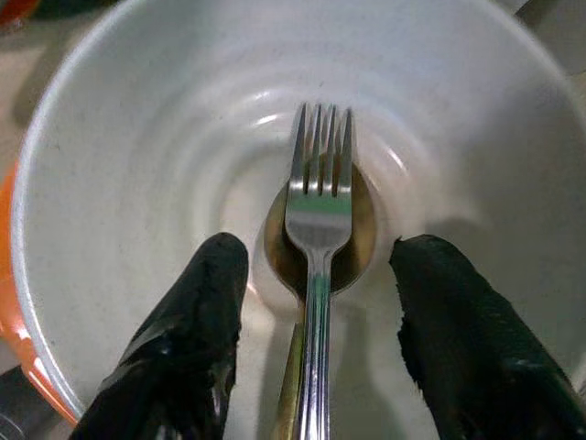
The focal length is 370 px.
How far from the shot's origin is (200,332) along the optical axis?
0.067 m

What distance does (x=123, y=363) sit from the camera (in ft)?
0.209

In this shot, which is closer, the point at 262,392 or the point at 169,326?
the point at 169,326

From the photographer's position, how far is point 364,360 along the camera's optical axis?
0.123 metres

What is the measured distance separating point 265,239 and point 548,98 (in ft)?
0.332

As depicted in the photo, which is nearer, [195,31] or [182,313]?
[182,313]

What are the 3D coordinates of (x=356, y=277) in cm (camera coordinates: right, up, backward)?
(2.2, -2.1, -12.9)

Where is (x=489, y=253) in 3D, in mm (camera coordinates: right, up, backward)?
(66, -13, -125)

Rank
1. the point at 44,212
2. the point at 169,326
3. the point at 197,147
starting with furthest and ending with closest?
the point at 197,147
the point at 44,212
the point at 169,326

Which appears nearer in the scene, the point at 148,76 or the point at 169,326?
the point at 169,326

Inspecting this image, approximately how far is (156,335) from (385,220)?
98 millimetres

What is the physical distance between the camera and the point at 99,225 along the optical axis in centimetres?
12.0

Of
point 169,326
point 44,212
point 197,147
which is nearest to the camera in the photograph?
point 169,326

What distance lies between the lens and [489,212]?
12.7 cm

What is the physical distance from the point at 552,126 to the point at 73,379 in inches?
6.07

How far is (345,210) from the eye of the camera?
130 mm

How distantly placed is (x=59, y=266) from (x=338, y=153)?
9.8cm

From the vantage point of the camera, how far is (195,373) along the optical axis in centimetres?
6.4

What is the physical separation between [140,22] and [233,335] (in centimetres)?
9.3

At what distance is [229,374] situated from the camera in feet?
0.229

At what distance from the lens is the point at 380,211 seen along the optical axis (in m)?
0.141

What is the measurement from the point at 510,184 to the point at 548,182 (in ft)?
0.035

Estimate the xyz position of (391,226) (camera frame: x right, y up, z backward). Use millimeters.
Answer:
(37, -4, -141)
